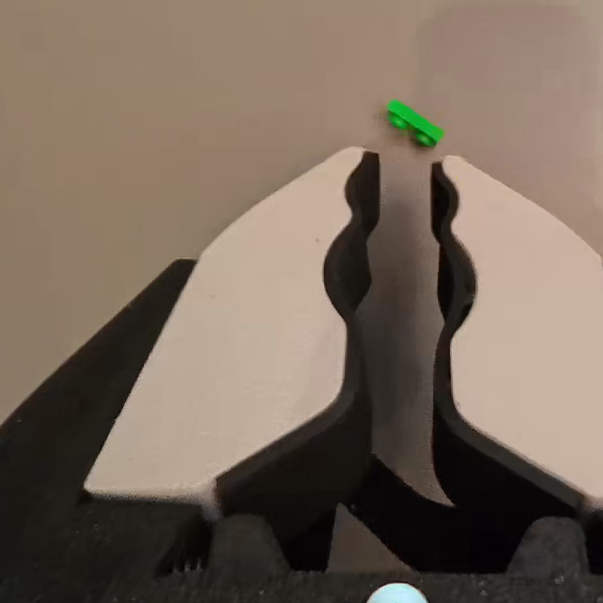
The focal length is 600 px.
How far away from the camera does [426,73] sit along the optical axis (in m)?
0.155

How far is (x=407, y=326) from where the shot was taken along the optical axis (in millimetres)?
159

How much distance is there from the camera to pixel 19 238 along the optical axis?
17.0cm

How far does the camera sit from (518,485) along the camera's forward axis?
67 millimetres

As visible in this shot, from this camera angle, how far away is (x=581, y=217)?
15.2 centimetres

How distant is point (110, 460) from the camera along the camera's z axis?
2.90 inches

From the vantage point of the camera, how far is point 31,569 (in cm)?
6.6

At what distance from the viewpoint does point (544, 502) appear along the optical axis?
6.5 centimetres

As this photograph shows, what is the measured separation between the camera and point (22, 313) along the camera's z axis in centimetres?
17.1
